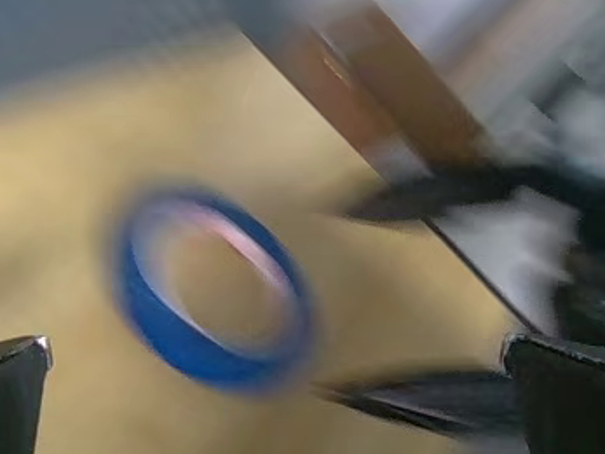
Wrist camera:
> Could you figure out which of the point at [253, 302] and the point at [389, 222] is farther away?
Probably the point at [253, 302].
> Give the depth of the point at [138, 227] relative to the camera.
Maybe 35.5 centimetres.
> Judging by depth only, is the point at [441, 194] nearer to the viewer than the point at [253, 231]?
yep
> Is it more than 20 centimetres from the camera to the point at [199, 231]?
yep
